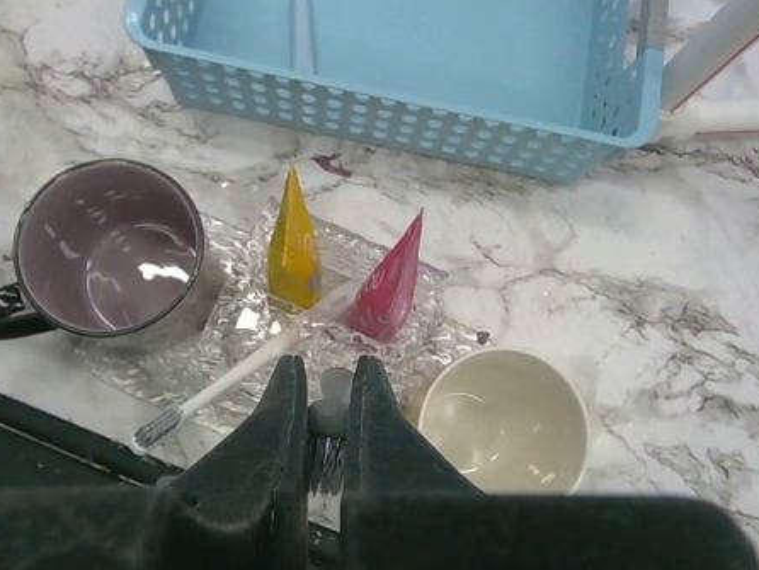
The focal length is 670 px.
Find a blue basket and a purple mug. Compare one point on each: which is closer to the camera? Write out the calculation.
Blue basket: at (489, 7), depth ≈ 46.7 cm
Purple mug: at (111, 242), depth ≈ 39.8 cm
Depths: 39.8 < 46.7
Closer to the camera: purple mug
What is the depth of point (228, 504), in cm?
7.3
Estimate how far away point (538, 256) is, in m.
0.433
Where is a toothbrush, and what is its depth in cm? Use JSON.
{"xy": [303, 58], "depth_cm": 44.2}
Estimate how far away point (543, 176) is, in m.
0.435
